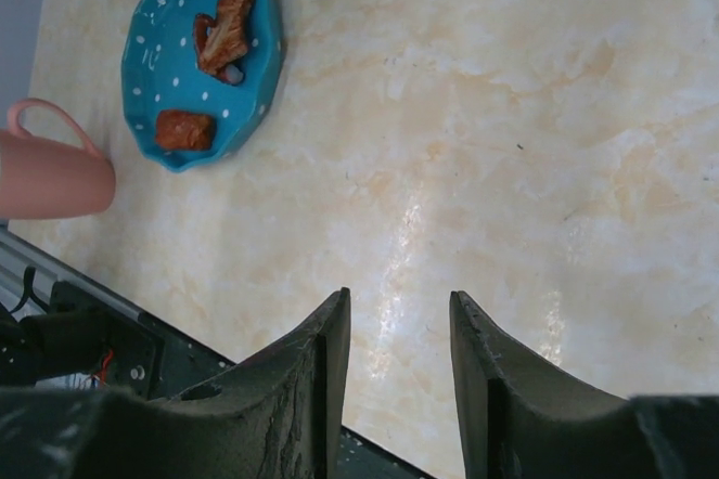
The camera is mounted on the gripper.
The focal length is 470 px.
1. Is there more horizontal room between the pink mug at pixel (30, 179) and the right edge of the photo than between it and the left edge?
Yes
2. If this photo were flipped left to right, which half would the part of the blue plate at pixel (164, 81) appear in, right or left?
Right
3. To find the blue plate at pixel (164, 81) in a copy of this photo rotated 180 degrees, should you look on the left or right?
Right
